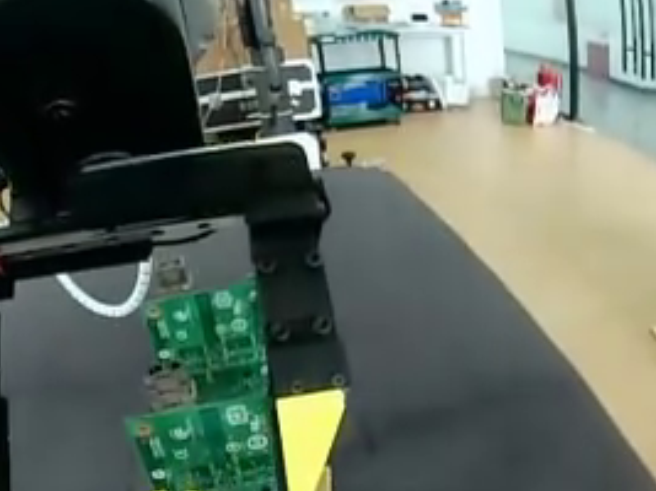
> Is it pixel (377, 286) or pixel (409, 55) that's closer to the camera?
Pixel (377, 286)
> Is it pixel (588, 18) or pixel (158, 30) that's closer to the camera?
Pixel (158, 30)
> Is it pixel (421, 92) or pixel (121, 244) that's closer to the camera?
Pixel (121, 244)
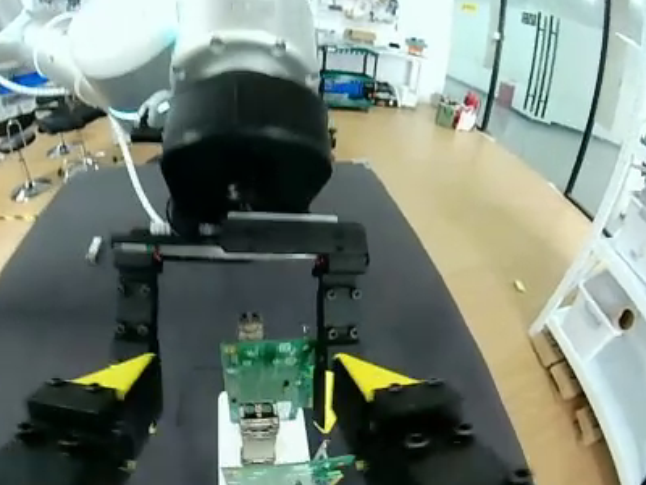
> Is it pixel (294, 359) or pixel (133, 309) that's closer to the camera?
Pixel (133, 309)
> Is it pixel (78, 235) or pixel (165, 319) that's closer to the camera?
Pixel (165, 319)
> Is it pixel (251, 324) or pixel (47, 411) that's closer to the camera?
Pixel (47, 411)
